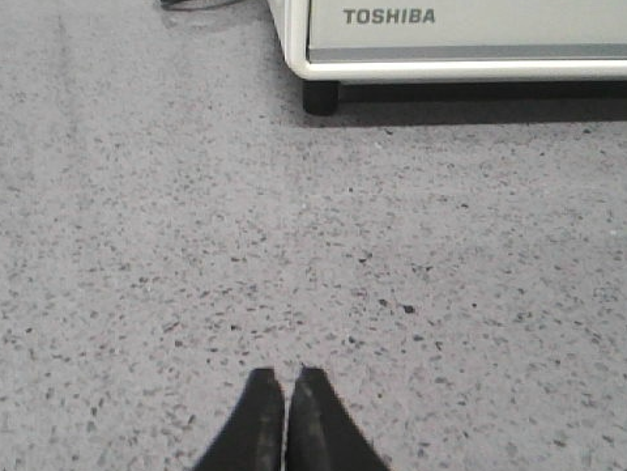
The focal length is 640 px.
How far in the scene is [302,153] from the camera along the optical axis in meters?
0.295

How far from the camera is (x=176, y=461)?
16.1 cm

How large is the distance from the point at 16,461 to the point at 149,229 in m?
0.102

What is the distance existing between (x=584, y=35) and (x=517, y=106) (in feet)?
0.161

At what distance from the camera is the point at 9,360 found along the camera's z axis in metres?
0.186

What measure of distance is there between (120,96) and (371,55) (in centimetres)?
14.6

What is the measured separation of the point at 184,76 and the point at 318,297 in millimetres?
211

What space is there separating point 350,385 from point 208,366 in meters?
0.041

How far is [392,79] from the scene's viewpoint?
28.1 cm

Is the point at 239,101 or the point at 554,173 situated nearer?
the point at 554,173

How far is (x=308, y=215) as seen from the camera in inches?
9.91

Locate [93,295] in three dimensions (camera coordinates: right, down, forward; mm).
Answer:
(-73, 20, 211)

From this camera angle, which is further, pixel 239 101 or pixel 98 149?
pixel 239 101

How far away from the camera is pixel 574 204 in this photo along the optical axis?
0.259 meters

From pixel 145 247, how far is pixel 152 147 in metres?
0.081

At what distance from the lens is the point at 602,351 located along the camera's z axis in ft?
0.638

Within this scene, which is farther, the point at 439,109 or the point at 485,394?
the point at 439,109

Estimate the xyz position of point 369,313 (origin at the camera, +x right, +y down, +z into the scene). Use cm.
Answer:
(1.8, 2.5, 20.6)

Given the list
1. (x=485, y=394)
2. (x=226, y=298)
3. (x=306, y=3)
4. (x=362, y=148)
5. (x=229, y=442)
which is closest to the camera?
(x=229, y=442)

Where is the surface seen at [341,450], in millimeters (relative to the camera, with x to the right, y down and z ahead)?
(4, 28, 84)

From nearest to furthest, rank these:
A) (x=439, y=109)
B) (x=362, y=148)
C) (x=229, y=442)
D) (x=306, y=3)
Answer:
(x=229, y=442) < (x=306, y=3) < (x=362, y=148) < (x=439, y=109)

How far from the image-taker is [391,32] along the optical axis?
0.947 feet

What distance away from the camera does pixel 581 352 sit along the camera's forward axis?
7.64 inches
